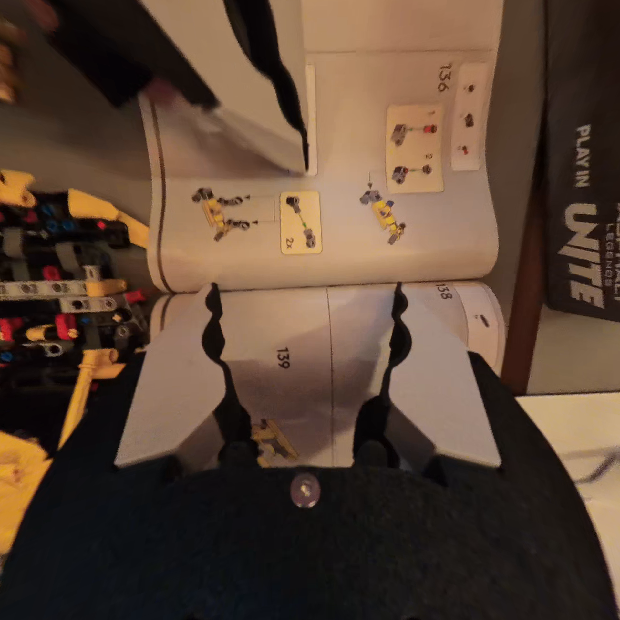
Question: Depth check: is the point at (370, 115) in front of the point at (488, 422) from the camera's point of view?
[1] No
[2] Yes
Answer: 1

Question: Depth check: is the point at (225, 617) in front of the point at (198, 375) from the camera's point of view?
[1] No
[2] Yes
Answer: 2

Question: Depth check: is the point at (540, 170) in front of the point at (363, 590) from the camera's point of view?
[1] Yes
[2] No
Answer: 2

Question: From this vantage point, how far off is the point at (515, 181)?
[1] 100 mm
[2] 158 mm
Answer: 2

